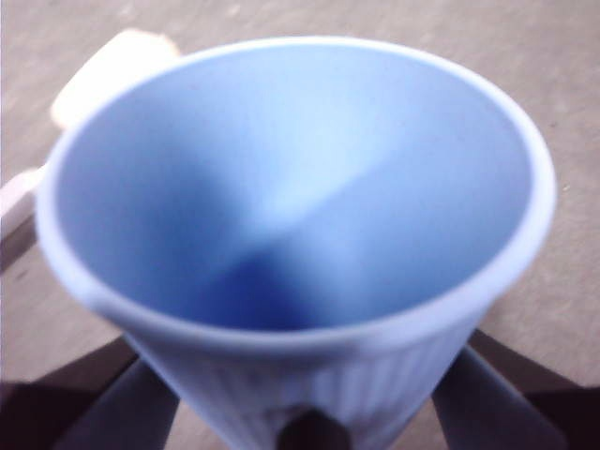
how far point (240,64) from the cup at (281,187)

1.4 inches.

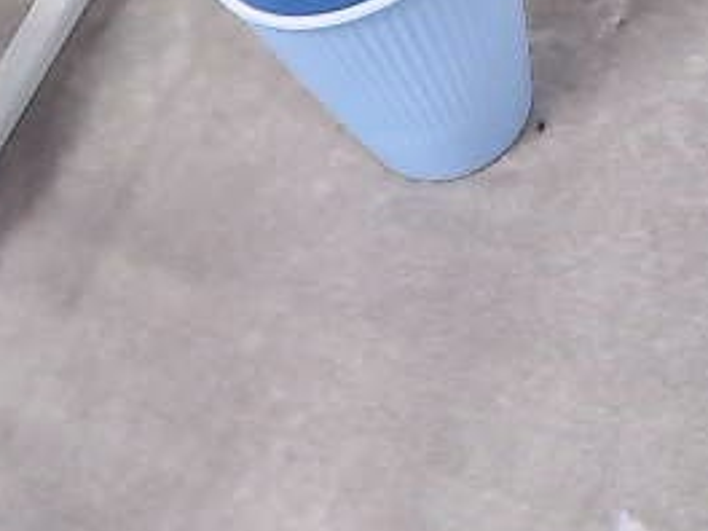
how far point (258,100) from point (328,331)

3.9 inches.

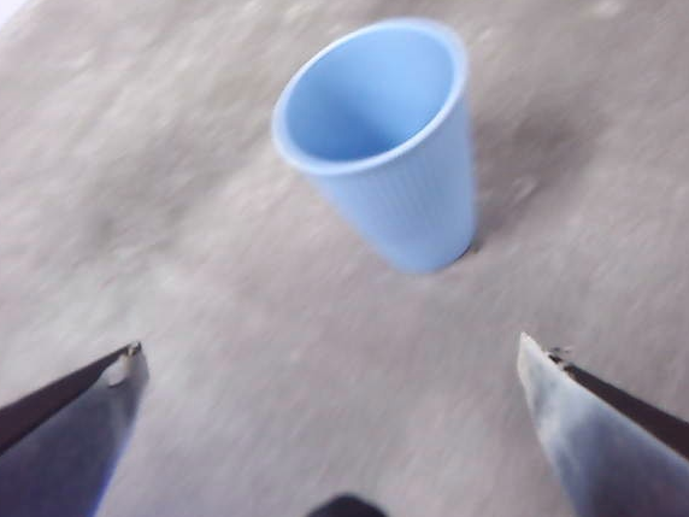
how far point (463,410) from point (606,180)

5.6 inches.

